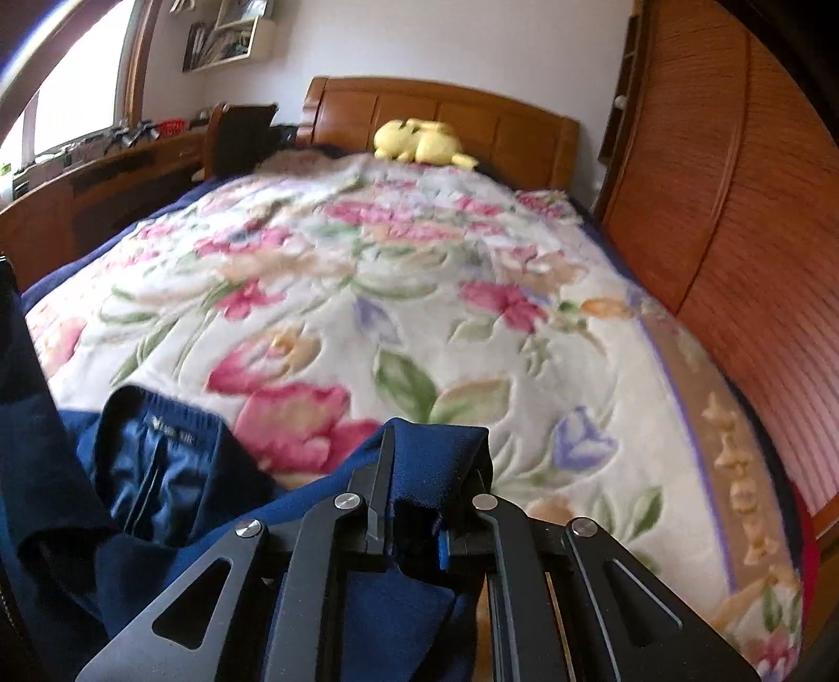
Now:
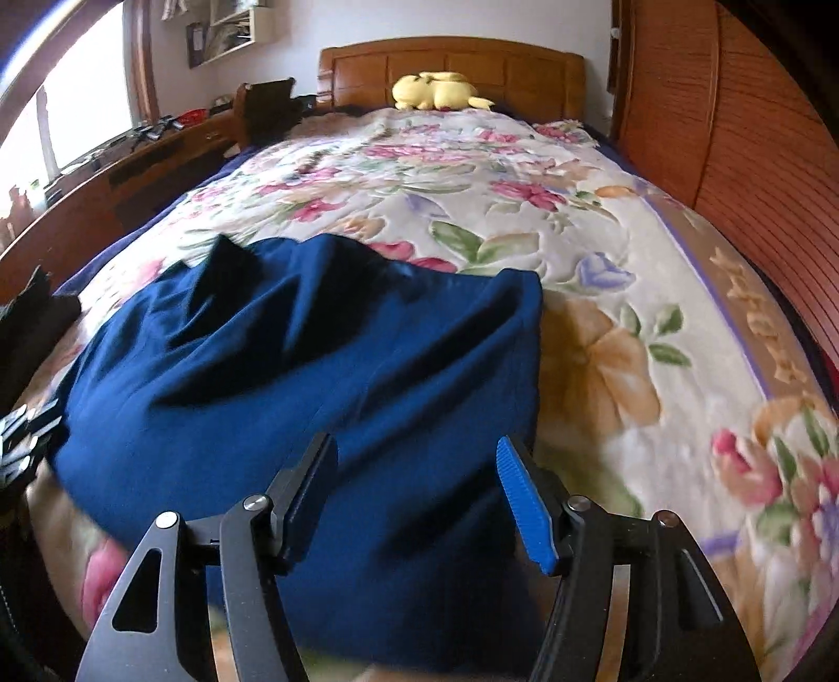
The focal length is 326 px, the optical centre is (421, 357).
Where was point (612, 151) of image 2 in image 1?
[595, 232]
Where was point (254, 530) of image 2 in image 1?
on the gripper
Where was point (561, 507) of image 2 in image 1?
on the gripper
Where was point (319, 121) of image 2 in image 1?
[293, 157]
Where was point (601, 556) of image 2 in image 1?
on the gripper
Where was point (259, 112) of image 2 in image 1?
[232, 138]
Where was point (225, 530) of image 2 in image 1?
on the gripper
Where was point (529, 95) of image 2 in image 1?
[513, 160]
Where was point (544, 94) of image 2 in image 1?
[529, 160]
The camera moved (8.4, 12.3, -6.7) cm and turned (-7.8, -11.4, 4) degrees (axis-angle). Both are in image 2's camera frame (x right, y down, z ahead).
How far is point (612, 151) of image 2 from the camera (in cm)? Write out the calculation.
Match in image 1: (595, 232)
Lens distortion: too large to triangulate
Depth by eye ≈ 95.8 cm
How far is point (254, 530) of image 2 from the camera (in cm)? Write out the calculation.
Match in image 1: it moves with the camera, so can't triangulate
Depth by eye ≈ 6.2 cm
